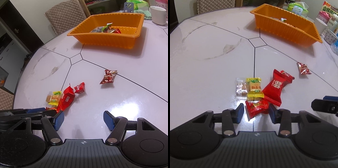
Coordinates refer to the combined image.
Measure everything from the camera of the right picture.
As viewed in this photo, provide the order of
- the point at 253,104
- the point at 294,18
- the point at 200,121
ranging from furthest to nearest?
the point at 294,18 > the point at 253,104 > the point at 200,121

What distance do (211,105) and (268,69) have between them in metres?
0.155

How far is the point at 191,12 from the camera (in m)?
0.798

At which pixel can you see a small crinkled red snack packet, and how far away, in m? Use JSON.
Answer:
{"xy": [257, 108], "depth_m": 0.165}

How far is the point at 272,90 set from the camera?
18.5cm

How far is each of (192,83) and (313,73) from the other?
34.3 cm

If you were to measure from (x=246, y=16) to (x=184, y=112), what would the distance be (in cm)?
45.5

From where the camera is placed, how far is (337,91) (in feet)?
0.816

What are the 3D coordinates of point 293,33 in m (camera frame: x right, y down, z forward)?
(0.139, -0.176, 0.286)

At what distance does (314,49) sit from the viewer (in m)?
0.334

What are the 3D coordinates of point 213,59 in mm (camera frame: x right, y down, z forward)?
(-104, -61, 228)

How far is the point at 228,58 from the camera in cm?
23.6

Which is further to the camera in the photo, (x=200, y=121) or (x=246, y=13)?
(x=246, y=13)

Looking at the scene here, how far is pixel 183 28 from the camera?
289mm

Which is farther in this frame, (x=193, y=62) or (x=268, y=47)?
(x=268, y=47)

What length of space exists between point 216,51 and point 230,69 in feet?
0.258

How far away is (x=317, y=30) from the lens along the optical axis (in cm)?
30.5

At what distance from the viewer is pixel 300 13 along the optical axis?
1.375 ft

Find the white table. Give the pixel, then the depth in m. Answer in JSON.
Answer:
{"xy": [207, 72], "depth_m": 0.209}
